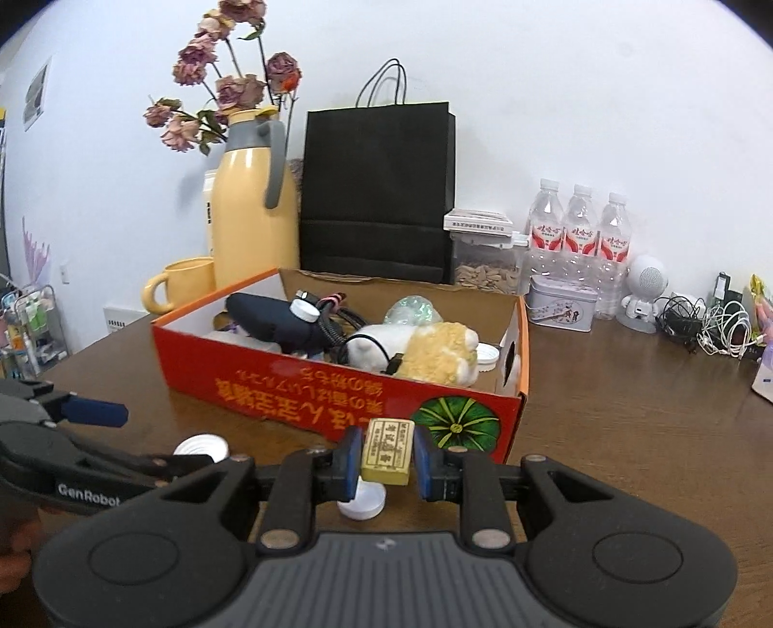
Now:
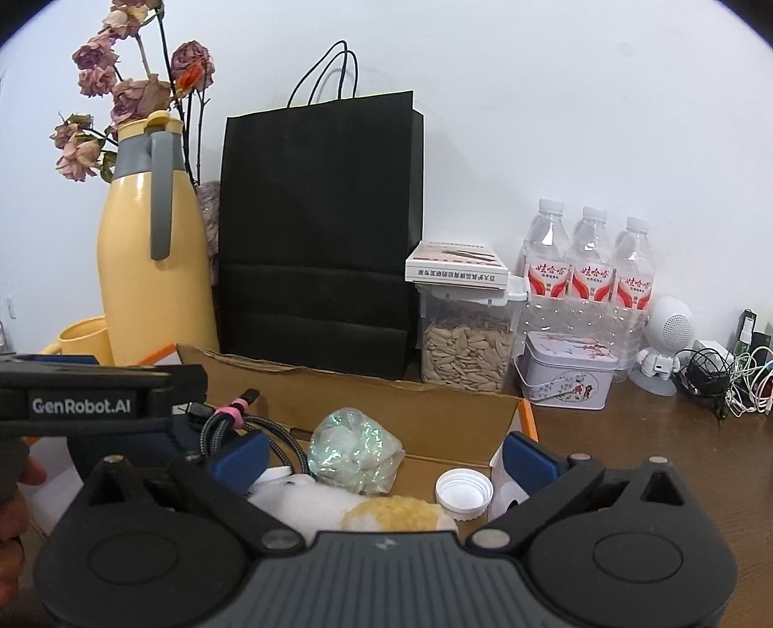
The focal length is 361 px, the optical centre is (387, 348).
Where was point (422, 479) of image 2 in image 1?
hidden
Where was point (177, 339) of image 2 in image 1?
[278, 265]
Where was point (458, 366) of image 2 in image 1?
hidden
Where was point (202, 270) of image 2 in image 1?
[293, 220]
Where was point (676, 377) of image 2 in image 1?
[656, 320]
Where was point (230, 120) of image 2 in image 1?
[310, 113]
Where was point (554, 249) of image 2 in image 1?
[552, 215]
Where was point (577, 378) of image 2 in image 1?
[566, 305]
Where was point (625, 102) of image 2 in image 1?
[610, 104]
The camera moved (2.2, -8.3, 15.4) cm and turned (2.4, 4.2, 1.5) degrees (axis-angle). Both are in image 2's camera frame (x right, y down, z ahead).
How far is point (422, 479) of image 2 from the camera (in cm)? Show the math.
Same point in image 1: hidden, so can't triangulate
Depth by eye ≈ 26.9 cm
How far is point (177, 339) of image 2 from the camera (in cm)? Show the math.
Same point in image 1: (278, 265)
Lens distortion: too large to triangulate
Depth by eye ≈ 33.6 cm
